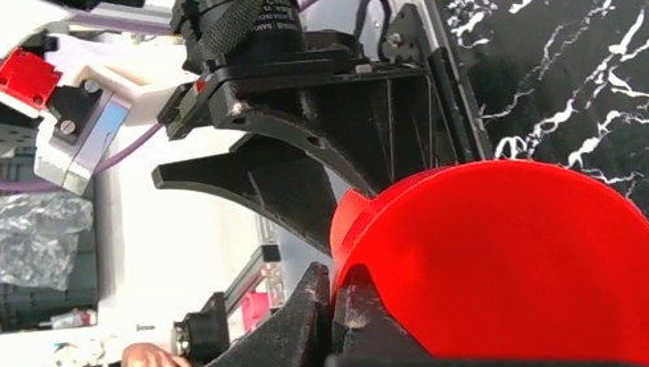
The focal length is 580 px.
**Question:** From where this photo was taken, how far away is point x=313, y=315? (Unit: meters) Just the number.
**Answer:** 0.103

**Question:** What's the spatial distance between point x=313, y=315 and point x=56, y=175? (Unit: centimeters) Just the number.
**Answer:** 19.1

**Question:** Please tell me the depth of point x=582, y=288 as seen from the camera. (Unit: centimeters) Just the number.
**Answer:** 15.4

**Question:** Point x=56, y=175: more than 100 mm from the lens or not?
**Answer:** yes

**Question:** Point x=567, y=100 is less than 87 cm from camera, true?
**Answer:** yes

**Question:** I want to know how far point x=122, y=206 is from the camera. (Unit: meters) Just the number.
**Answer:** 2.296

